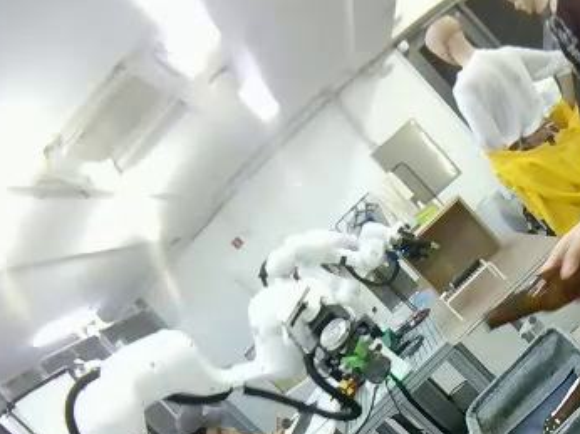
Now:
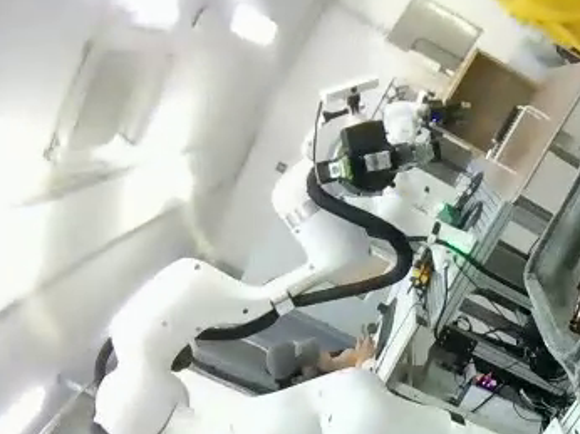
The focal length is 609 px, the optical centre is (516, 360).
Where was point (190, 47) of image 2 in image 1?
[200, 101]
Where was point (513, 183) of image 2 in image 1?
[458, 328]
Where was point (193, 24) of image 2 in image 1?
[211, 81]
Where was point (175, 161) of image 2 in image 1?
[147, 202]
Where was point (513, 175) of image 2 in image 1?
[460, 320]
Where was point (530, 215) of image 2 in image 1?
[464, 360]
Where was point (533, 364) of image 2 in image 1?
out of view
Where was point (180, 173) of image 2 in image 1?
[149, 215]
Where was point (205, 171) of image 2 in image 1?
[171, 222]
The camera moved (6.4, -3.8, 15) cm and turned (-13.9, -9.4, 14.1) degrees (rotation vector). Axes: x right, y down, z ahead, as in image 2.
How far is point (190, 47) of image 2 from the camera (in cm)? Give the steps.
In image 1: (200, 101)
Lens distortion: too large to triangulate
Depth by eye ≈ 289.8 cm
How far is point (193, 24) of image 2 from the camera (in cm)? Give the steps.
In image 1: (211, 81)
Lens distortion: too large to triangulate
Depth by eye ≈ 276.2 cm
